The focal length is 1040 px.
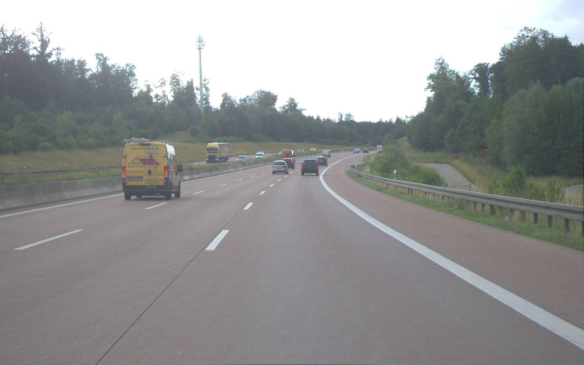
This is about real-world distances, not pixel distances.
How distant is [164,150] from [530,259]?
27419mm

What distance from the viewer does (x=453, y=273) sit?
49.2 feet

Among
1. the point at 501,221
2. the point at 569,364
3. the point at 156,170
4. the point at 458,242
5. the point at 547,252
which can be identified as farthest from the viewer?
the point at 156,170

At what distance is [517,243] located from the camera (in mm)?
20929

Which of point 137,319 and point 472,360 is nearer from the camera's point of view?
point 472,360

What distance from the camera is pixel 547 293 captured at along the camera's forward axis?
12.8m

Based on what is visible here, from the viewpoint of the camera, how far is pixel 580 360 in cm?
833

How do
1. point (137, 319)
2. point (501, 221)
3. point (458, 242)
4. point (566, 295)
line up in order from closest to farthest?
point (137, 319), point (566, 295), point (458, 242), point (501, 221)

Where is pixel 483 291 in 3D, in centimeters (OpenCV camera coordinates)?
(240, 139, 1291)

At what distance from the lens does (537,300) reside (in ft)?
39.4

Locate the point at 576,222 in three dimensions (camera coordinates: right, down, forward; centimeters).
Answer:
(611, 93, 2225)

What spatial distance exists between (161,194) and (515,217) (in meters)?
19.7

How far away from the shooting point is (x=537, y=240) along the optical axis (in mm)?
21901

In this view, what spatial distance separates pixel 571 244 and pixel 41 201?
78.5 feet

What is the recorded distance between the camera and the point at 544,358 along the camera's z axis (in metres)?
8.37

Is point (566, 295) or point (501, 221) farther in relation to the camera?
point (501, 221)

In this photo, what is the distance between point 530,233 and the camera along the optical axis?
78.1 feet

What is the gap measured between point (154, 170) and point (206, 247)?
77.9ft

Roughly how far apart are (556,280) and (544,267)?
1960mm

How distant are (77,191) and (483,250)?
29.8 m

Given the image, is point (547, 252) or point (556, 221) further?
point (556, 221)

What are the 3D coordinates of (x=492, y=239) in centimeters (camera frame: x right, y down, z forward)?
(428, 128, 2204)

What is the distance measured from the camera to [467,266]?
16106 millimetres
